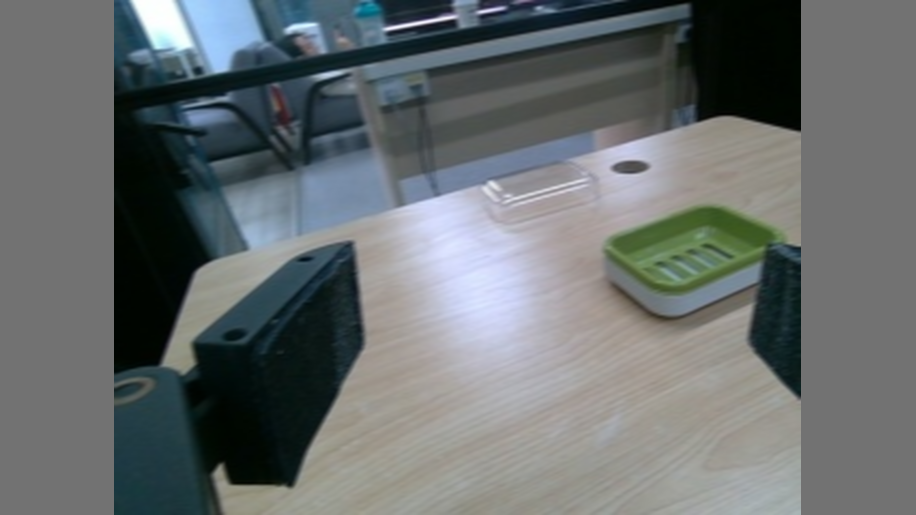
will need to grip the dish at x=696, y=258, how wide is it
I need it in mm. About 136 mm.
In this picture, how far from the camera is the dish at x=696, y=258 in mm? About 402 mm.
